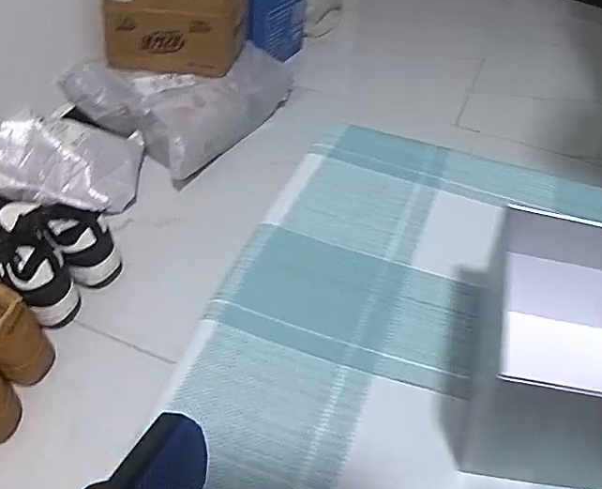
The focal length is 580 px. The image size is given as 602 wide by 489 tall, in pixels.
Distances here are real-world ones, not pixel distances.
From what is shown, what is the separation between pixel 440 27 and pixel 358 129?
1.49 m

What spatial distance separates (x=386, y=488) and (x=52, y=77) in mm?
1058

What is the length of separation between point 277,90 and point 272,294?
983mm

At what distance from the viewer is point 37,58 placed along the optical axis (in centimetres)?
96.9

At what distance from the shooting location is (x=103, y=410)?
2.302 ft

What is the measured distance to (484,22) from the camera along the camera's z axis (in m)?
1.78

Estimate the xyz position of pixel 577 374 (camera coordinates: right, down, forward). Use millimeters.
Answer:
(125, 61, 240)

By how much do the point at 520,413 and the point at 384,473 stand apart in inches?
2.43

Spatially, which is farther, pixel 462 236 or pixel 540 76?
pixel 540 76

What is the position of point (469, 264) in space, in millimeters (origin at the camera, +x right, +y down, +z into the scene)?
(89, 10, 298)

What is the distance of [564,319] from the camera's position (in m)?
0.26

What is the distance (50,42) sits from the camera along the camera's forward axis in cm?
98.4

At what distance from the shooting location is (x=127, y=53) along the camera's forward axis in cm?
106.8

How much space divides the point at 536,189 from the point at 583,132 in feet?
3.47

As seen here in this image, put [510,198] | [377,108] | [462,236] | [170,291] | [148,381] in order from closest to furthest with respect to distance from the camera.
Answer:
[462,236], [510,198], [148,381], [170,291], [377,108]

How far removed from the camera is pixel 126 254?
90.7 centimetres

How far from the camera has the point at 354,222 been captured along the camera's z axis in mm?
319

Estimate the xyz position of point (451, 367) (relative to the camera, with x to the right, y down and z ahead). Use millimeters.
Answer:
(66, 55, 247)

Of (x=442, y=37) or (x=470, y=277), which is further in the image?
(x=442, y=37)

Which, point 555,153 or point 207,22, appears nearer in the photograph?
point 207,22

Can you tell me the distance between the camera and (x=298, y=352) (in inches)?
9.90

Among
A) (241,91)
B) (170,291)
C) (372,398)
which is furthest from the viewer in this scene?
(241,91)

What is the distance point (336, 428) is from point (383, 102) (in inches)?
45.73
